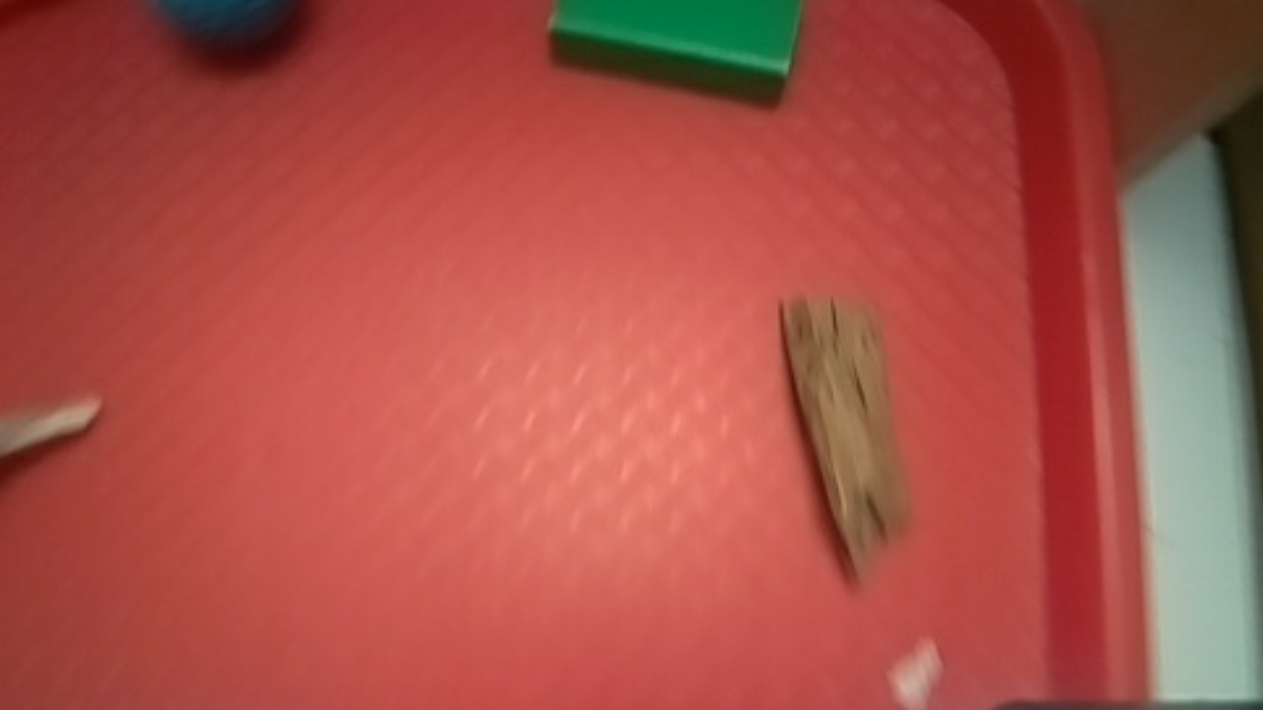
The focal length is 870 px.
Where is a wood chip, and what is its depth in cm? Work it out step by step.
Pixel: (831, 336)
Opposite edges: (826, 300), (870, 558)
Apparent size = sqrt((870 - 826)^2 + (558 - 300)^2) = 262 px
True size ≈ 6.0 cm
Depth = focal length * true size / apparent size = 870 * 6.0 / 262 = 19.9 cm
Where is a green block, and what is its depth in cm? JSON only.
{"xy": [651, 14], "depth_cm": 20.9}
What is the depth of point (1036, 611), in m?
0.20
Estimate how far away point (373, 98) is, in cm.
22.1
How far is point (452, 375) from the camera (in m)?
0.21
